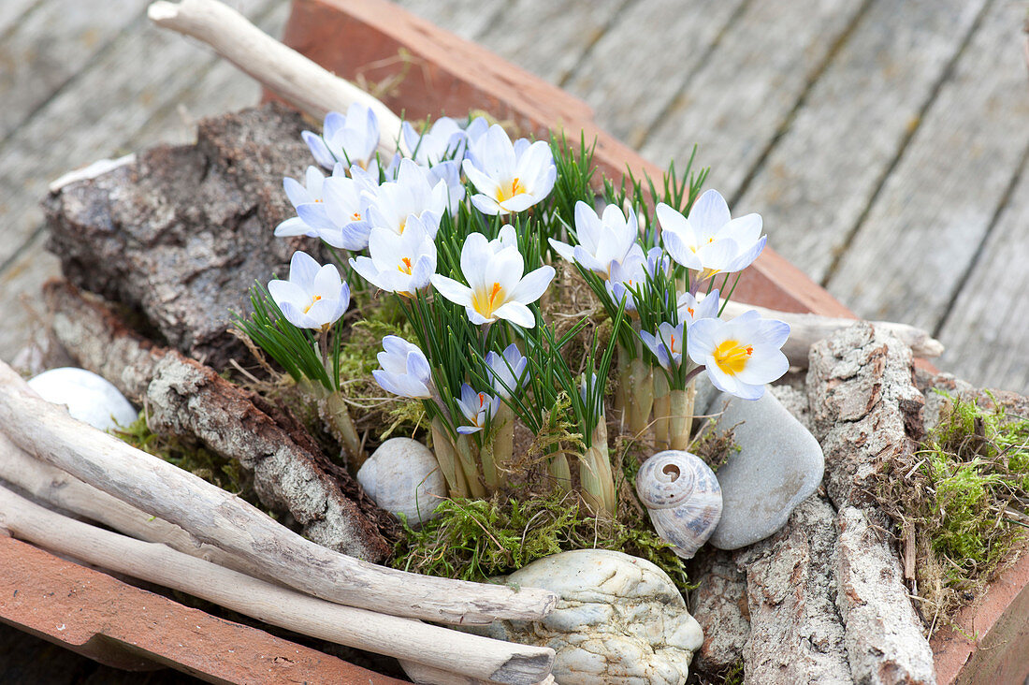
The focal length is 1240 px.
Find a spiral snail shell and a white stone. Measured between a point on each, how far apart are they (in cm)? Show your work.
Spiral snail shell: pixel (680, 499), depth ≈ 44.5 cm
White stone: pixel (763, 470), depth ≈ 46.2 cm
Gap in the image plane ≈ 3.4 cm
Depth gap = 46.2 - 44.5 = 1.7 cm
Distance = sqrt(gap in the image plane^2 + depth gap^2) = sqrt(3.4^2 + 1.7^2) = 3.8 cm
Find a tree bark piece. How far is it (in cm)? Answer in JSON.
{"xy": [226, 425], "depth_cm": 46.0}
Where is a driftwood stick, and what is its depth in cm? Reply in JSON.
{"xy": [830, 326], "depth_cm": 51.4}
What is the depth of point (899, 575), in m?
0.430
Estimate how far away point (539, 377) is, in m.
0.432
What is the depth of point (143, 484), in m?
0.431
